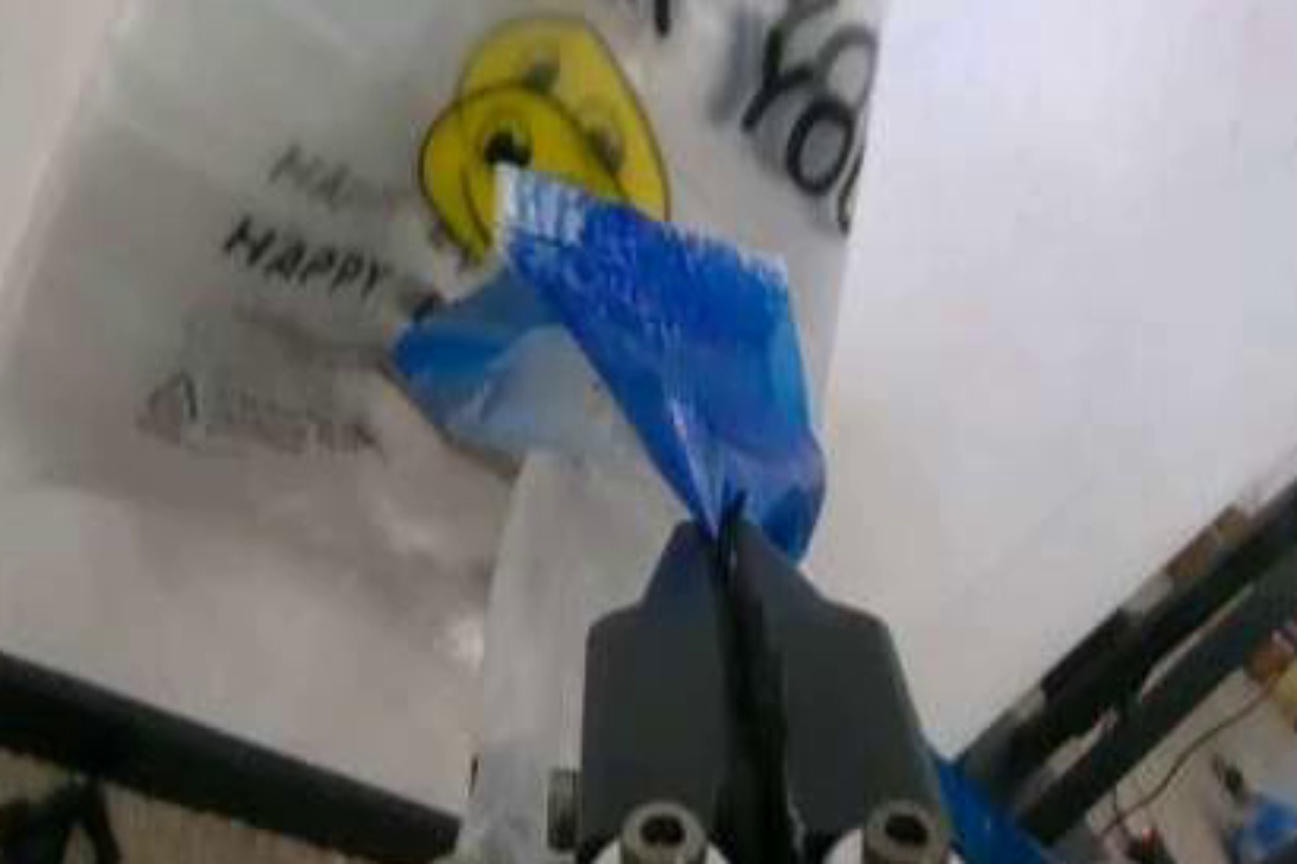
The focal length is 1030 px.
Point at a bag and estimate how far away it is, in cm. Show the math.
Pixel: (387, 7)
Edge pixels: (80, 113), (848, 213)
Apparent span = √((848 − 80)² + (213 − 113)²) = 774 px
Real span ≈ 27.3 cm
Depth = focal length × real span / apparent span = 1030 × 27.3 / 774 = 36.3 cm
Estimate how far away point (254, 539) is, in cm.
45.8
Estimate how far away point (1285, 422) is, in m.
0.635
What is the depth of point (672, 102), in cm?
39.1
